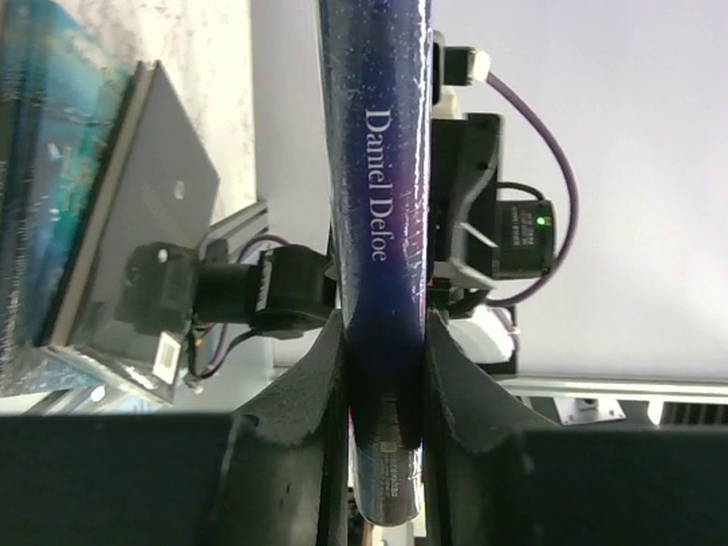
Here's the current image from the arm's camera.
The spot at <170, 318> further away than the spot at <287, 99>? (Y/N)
N.

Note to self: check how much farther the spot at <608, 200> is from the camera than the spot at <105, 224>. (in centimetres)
44.3 cm.

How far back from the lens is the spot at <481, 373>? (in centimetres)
9.8 cm.

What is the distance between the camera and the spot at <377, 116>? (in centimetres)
8.1 cm.

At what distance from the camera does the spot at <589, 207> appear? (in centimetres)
77.3 cm.

